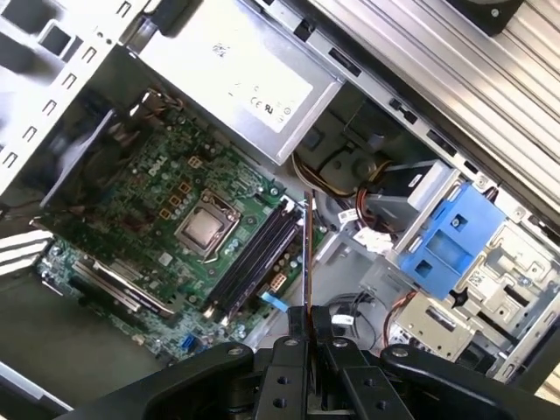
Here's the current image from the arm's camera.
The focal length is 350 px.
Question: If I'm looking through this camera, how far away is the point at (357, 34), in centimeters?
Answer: Around 40.9 cm.

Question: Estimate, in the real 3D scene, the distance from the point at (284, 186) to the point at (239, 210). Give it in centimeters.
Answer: Looks like 6.0 cm.

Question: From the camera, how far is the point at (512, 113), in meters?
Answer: I'd estimate 0.425 m.

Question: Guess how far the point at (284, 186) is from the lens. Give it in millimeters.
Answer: The depth is 409 mm.

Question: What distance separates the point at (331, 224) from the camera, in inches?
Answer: Depth: 16.1 in.

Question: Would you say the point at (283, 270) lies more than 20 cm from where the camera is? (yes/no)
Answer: Yes.

